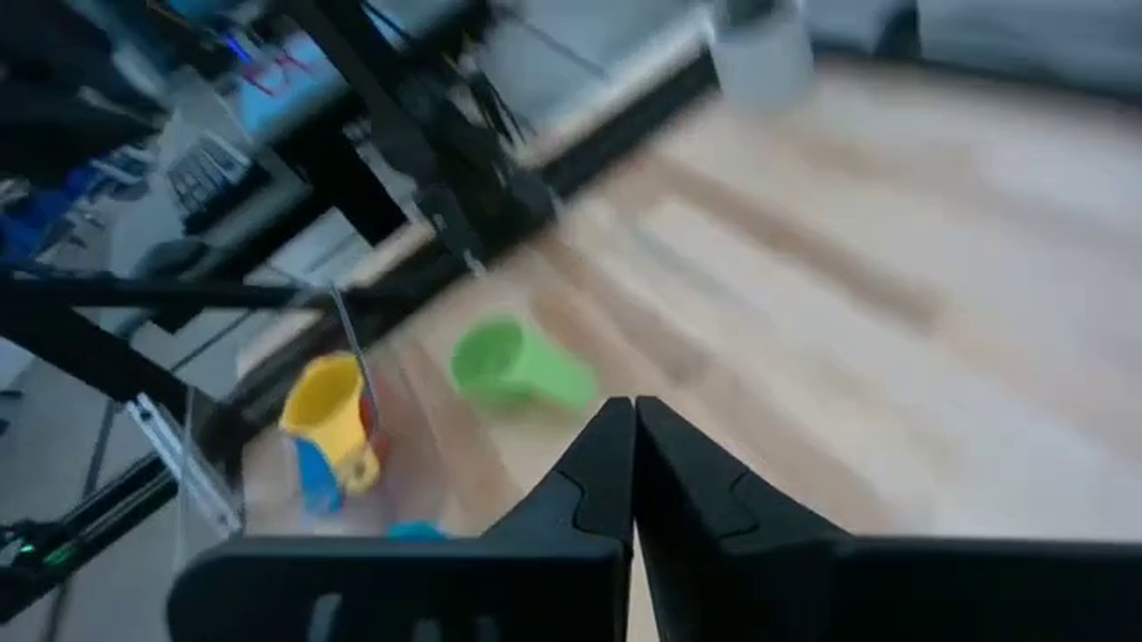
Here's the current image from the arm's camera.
the green cup located at (x=513, y=368) measured width = 57 mm
